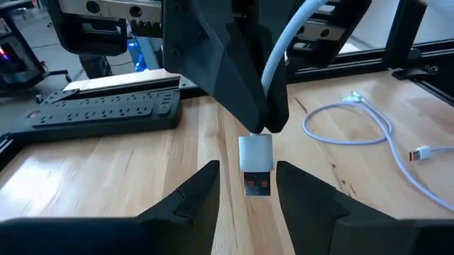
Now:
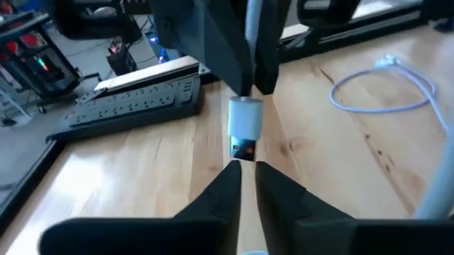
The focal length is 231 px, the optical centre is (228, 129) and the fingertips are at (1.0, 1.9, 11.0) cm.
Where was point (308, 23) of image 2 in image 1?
[293, 59]
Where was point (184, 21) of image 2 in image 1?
[192, 51]
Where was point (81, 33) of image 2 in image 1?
[83, 47]
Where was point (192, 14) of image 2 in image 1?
[201, 45]
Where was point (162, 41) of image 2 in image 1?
[167, 66]
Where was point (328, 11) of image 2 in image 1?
[312, 53]
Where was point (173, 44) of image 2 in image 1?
[178, 70]
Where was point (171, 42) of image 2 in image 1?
[176, 68]
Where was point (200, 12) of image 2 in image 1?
[215, 49]
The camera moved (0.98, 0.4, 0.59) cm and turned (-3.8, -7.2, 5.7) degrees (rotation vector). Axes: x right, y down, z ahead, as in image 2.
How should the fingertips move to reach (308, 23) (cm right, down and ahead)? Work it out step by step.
Match in image 1: (293, 59)
Lens distortion: small, but there's too little parallax to triangulate reliably
Depth ≈ 15.6 cm
Right of the camera = (x − centre x) × depth / focal length = (308 − 228) × 15.6 / 231 = 5.4 cm
Down from the camera = (y − centre y) × depth / focal length = (23 − 129) × 15.6 / 231 = -7.2 cm
Offset = (right, down, depth) − fingertips = (5.4, -7.2, 15.6) − (1.0, 1.9, 11.0) = (4.4, -9.1, 4.6) cm
Between the fingers? no
